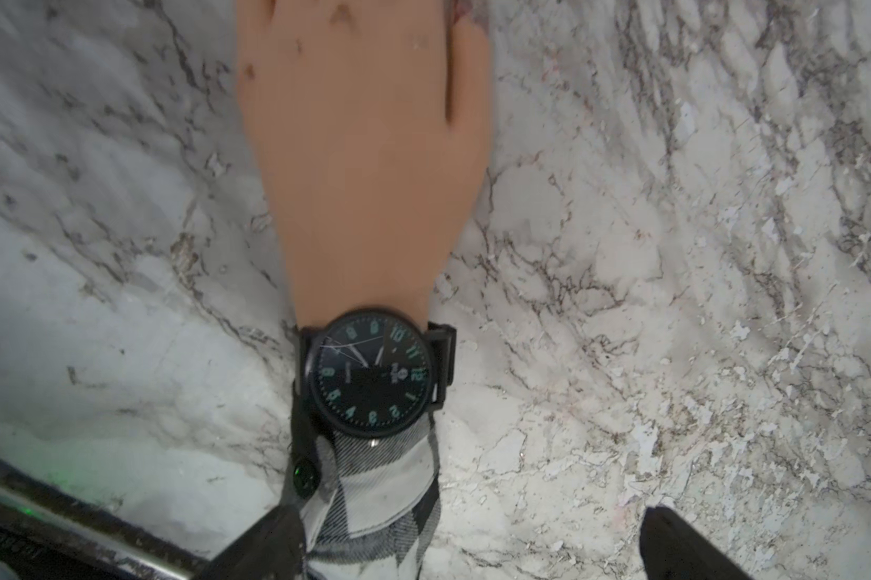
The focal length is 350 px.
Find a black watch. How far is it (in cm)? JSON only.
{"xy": [376, 368], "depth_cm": 11.7}
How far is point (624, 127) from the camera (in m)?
0.180
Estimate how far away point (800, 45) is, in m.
0.200
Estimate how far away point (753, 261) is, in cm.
22.2
